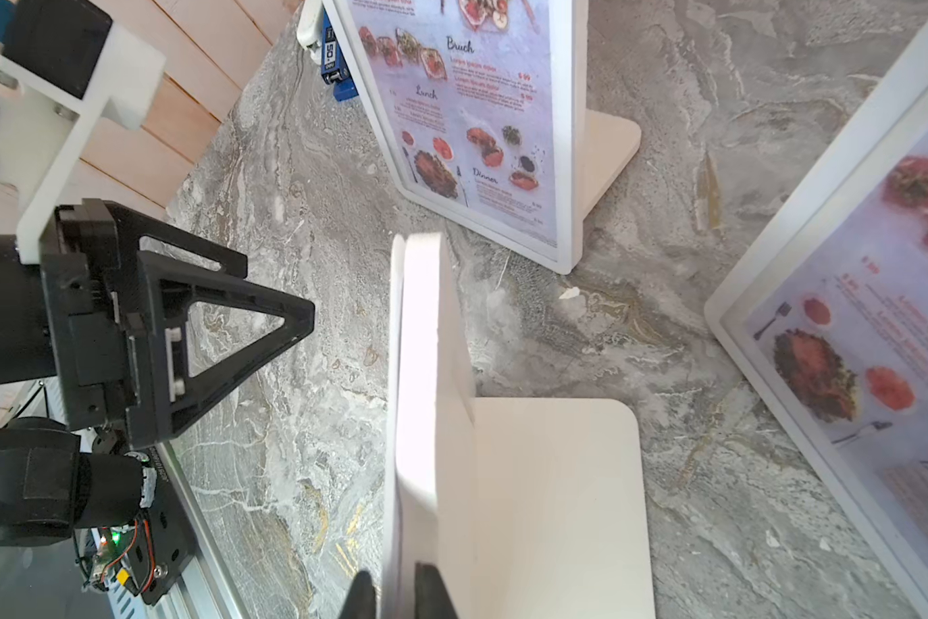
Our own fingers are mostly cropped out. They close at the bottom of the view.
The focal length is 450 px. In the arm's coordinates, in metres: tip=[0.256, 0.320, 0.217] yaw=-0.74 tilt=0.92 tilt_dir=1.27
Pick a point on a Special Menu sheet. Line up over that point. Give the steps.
Special Menu sheet: at (446, 3)
Where the gripper would land: (403, 595)
Offset right in the image ≈ -0.004 m
Offset up in the image ≈ 0.221 m
Image right, in the arm's axes = (cos(yaw), sin(yaw)) = (cos(-0.74), sin(-0.74)) = (0.738, -0.674)
Image up, in the arm's axes = (-sin(yaw), cos(yaw)) = (0.674, 0.738)
Move = offset right · image right + offset up · image up = -0.004 · (0.738, -0.674) + 0.221 · (0.674, 0.738) = (0.146, 0.166) m
Goal = tip + move = (0.256, 0.320) + (0.146, 0.166) = (0.402, 0.486) m
Length of the move = √(0.146² + 0.166²) = 0.221 m
Already lined up (within 0.02 m)? 0.221 ≥ 0.02, so no
